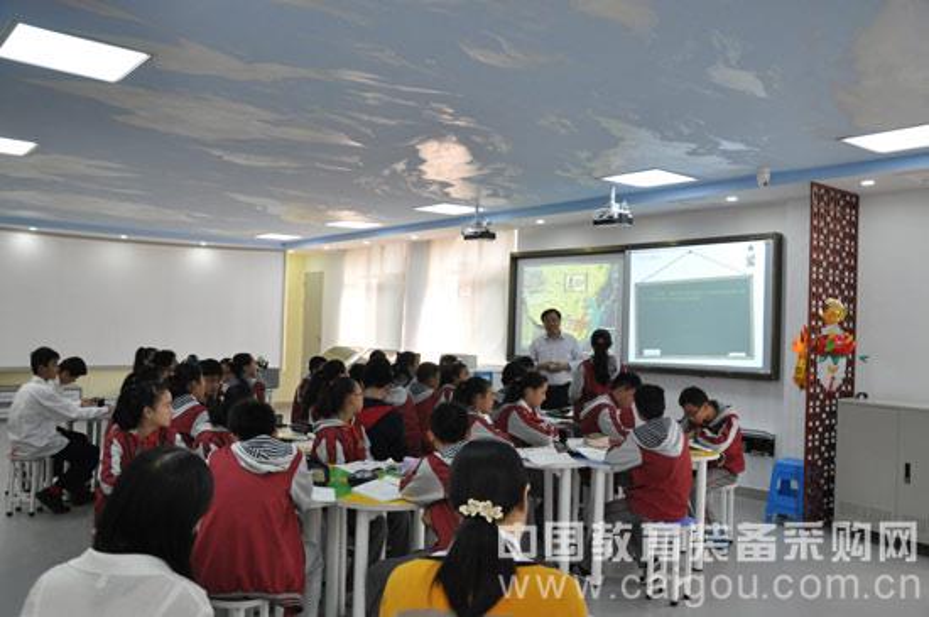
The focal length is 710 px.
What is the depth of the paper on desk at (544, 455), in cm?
430.7
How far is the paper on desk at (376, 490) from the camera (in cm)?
333.0
